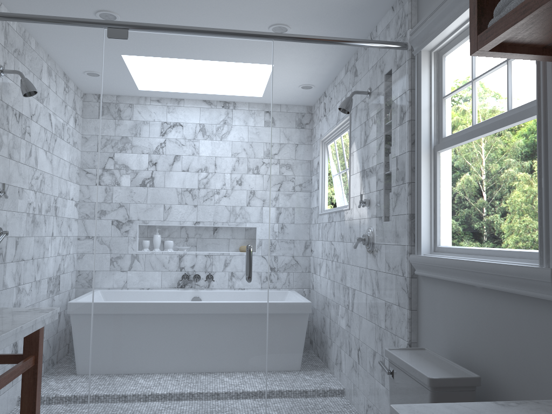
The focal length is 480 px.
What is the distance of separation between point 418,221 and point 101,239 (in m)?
4.95

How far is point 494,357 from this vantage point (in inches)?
69.0

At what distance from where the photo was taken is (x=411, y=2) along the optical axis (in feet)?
8.22

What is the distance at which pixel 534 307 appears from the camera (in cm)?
154

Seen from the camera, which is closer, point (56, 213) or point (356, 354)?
point (356, 354)

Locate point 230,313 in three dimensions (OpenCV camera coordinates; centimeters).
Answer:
(-51, 120, 537)

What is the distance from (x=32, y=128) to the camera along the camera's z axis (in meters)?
5.89

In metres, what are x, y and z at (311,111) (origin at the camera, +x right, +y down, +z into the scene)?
(0.57, -1.54, 7.73)

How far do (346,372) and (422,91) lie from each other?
12.2ft

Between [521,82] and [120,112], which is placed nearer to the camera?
[120,112]

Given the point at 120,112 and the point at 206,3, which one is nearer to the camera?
the point at 206,3

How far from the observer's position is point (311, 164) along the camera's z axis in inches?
289

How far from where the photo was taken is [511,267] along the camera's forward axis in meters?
1.59

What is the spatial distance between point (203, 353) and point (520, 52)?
181 inches

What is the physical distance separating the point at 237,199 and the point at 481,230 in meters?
8.29

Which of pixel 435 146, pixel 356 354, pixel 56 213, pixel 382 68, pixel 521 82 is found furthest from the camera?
pixel 521 82

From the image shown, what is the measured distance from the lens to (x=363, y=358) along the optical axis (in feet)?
16.5

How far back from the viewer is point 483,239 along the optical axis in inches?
490

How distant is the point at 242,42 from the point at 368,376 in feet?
15.1

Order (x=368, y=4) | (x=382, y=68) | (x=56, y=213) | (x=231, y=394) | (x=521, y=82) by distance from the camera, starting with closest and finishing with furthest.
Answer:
(x=368, y=4) → (x=231, y=394) → (x=56, y=213) → (x=382, y=68) → (x=521, y=82)

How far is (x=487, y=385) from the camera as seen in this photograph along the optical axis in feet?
5.87

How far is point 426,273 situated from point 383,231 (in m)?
3.21

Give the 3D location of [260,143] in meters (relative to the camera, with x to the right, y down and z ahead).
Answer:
(-0.23, -0.97, 7.27)
